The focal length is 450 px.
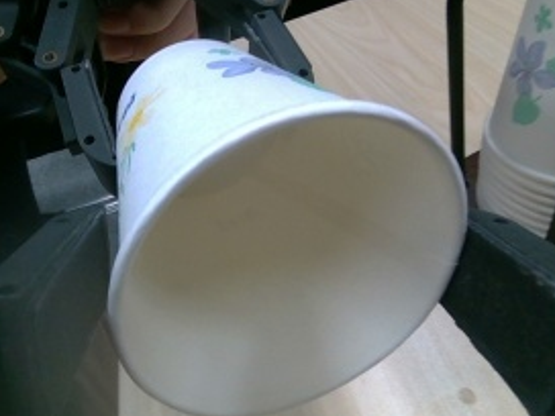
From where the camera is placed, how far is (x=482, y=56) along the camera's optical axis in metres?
0.35

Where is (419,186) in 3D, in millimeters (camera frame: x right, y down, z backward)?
(25, -4, -83)

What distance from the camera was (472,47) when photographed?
36.5cm

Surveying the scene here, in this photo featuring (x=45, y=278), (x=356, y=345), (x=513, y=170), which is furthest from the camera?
(x=513, y=170)

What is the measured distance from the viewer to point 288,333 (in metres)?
0.10

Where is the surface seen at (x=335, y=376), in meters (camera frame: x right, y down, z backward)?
(0.012, 0.035, -0.094)

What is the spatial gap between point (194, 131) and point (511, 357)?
0.07 meters

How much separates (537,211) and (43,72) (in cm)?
19.6

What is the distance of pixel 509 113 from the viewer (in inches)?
7.30

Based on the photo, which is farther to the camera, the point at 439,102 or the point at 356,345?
the point at 439,102

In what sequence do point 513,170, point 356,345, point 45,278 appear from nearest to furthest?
1. point 45,278
2. point 356,345
3. point 513,170

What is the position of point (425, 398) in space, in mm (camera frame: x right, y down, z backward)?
(60, 78, -188)

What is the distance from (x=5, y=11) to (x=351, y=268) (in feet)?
0.47

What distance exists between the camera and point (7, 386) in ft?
0.19

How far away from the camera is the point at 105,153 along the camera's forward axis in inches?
4.69

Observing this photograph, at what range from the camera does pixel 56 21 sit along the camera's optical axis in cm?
14.0

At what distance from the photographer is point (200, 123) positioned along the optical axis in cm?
6.5

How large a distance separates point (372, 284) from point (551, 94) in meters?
0.12

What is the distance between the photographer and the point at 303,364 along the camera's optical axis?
9.4 cm

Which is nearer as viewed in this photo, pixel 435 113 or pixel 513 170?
pixel 513 170

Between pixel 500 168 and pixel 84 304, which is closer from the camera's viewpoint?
pixel 84 304

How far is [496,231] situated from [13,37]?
0.15 m

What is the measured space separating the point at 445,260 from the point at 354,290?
0.77 inches
